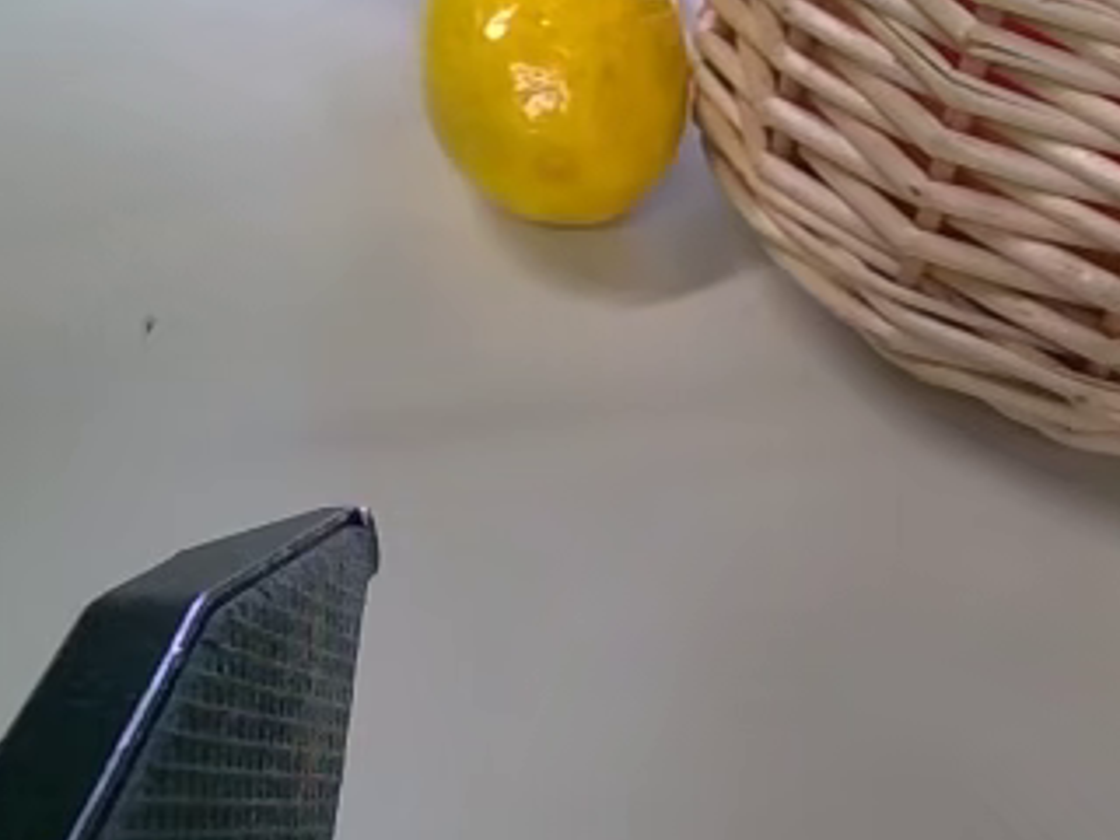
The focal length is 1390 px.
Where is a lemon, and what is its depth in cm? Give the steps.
Position in the image: (551, 19)
Edge pixels: (425, 59), (687, 59)
Apparent size = 687 - 425 = 262 px
Physical size ≈ 5.0 cm
Depth = focal length × physical size / apparent size = 1390 × 5.0 / 262 = 26.5 cm
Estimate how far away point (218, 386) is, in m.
0.237
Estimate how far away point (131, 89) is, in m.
0.297
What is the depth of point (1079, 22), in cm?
19.1
